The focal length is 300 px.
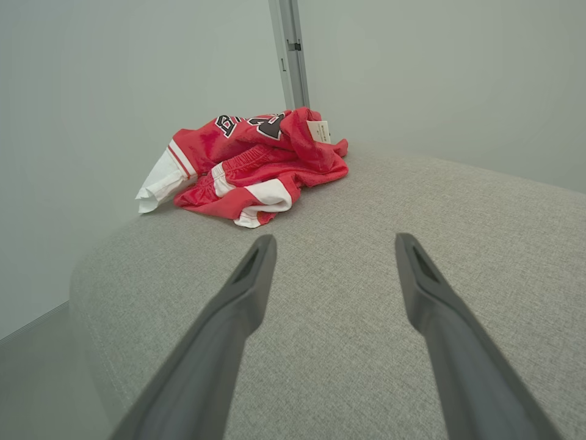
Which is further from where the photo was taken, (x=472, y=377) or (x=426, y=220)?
(x=426, y=220)

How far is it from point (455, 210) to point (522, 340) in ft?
0.528

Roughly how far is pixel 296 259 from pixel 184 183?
9.19 inches

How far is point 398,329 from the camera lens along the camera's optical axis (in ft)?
0.712

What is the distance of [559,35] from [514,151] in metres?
0.239

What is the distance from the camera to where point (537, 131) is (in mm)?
590

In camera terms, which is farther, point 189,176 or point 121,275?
point 189,176

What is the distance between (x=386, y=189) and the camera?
37.7 centimetres

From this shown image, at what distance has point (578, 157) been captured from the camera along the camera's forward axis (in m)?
0.553

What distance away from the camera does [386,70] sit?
2.618ft

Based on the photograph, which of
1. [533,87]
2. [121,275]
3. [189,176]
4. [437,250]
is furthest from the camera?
[533,87]

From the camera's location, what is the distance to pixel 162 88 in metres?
0.735

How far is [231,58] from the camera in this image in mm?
818

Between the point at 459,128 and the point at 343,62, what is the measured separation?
40.1cm

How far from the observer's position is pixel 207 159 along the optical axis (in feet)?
1.439

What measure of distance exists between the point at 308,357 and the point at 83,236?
2.324ft

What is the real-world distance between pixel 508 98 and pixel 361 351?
68.4 cm

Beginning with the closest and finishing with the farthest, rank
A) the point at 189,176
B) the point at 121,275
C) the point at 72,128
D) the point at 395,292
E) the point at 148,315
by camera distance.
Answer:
the point at 395,292 → the point at 148,315 → the point at 121,275 → the point at 189,176 → the point at 72,128

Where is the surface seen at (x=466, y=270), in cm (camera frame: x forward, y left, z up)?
(24.6, -15.1, -4.4)

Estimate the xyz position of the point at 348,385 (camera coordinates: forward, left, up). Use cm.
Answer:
(19.8, -3.7, -11.1)

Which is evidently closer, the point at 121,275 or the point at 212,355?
the point at 212,355

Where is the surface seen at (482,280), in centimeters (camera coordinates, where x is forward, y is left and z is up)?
(23.4, -15.8, -5.0)

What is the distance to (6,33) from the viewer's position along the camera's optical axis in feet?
1.781
